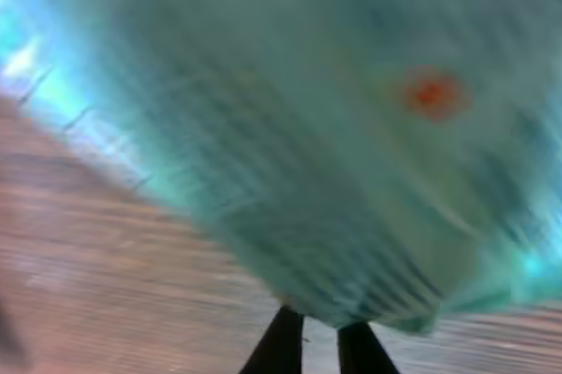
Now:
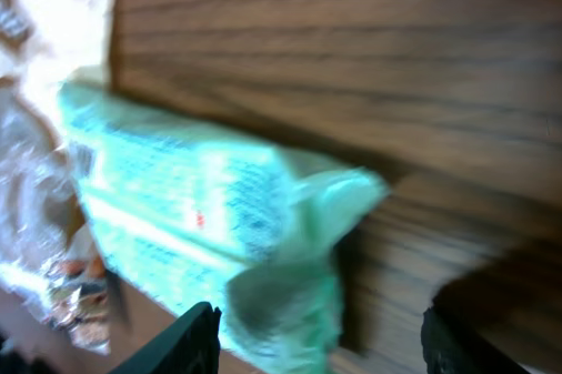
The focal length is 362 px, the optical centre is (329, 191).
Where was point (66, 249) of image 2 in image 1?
out of view
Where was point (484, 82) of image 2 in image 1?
out of view
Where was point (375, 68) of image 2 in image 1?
out of view
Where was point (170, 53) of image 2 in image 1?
out of view
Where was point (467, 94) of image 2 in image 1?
out of view
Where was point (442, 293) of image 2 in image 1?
moved
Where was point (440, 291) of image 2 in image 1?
moved
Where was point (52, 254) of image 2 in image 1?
out of view
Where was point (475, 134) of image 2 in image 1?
out of view
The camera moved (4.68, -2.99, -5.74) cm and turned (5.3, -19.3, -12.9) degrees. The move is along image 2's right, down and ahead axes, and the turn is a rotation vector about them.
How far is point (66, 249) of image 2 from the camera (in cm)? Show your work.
In image 1: out of view, so can't triangulate
Depth by eye ≈ 17.8 cm
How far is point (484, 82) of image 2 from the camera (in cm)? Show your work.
In image 1: out of view, so can't triangulate
Depth by eye ≈ 7.0 cm
